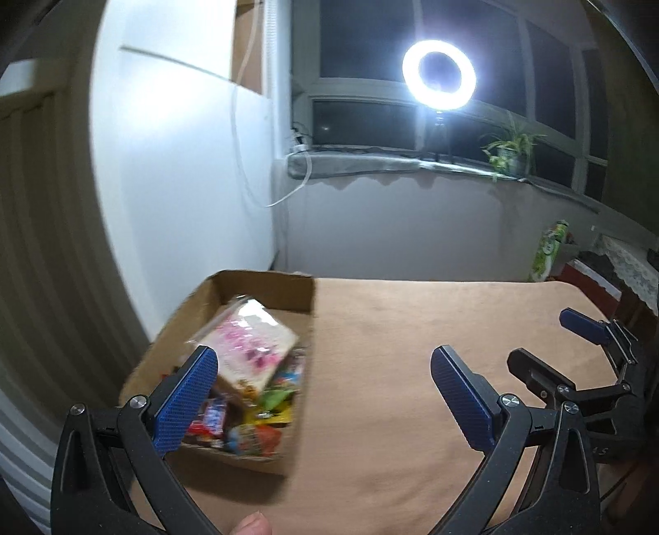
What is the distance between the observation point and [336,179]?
2.534ft

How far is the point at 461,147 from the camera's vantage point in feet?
4.316

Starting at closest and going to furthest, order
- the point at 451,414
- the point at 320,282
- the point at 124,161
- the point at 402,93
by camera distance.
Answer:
the point at 124,161, the point at 451,414, the point at 320,282, the point at 402,93

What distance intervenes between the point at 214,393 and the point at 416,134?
5.426 ft

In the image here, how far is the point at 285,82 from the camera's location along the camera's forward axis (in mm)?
758

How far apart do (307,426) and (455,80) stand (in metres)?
1.051

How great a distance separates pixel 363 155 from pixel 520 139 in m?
0.651

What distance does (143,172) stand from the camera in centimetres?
21.0

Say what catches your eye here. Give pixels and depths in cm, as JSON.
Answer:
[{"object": "open brown cardboard box", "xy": [267, 284], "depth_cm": 36.9}]

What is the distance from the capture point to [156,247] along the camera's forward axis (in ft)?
0.822

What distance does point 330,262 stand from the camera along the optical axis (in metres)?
0.914

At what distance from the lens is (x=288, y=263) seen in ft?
3.054

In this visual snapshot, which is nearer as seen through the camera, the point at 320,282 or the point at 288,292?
the point at 288,292

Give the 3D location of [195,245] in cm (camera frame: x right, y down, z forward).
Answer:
(-19.7, -4.3, 34.8)

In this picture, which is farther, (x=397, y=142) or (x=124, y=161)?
(x=397, y=142)

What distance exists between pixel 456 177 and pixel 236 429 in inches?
35.28

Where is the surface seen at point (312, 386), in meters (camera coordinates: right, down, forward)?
(-0.013, 0.128, 0.266)

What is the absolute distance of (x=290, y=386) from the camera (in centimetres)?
24.2
